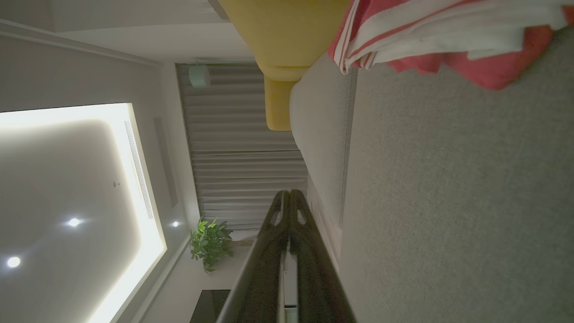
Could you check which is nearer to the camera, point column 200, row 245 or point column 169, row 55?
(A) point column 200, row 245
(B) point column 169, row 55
(B) point column 169, row 55
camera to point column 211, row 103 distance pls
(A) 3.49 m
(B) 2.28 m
(A) 3.49 m
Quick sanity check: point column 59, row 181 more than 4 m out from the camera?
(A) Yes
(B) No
(B) No
